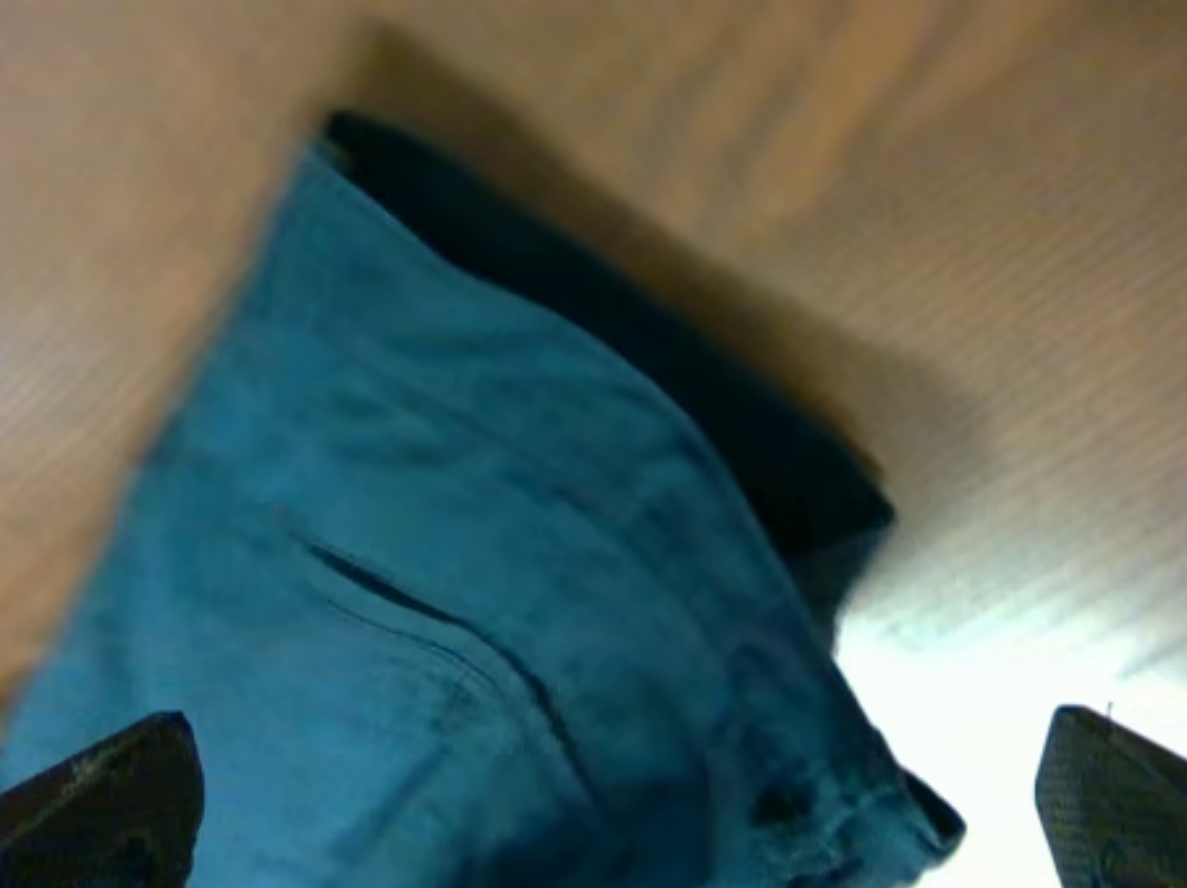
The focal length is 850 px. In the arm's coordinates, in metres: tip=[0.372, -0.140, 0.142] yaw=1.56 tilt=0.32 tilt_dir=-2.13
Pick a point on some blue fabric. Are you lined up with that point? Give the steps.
Blue fabric: pixel (444, 588)
Going straight down, the gripper lands at: (765, 453)
Gap right in the picture: about -0.096 m
Gap up in the picture: about -0.049 m
Picture right, in the arm's axes = (cos(yaw), sin(yaw)) = (cos(1.56), sin(1.56)) = (0.011, 1.000)
Picture up, in the arm's axes = (-sin(yaw), cos(yaw)) = (-1.000, 0.011)
Move = gap right * picture right + gap up * picture up = -0.096 * (0.011, 1.000) + (-0.049) * (-1.000, 0.011) = (0.048, -0.097) m
Goal = tip + move = (0.372, -0.140) + (0.048, -0.097) = (0.420, -0.237) m
Length of the move = sqrt(0.048^2 + (-0.097)^2) = 0.108 m
Lined up (within 0.02 m)? 0.108 >= 0.02, so no
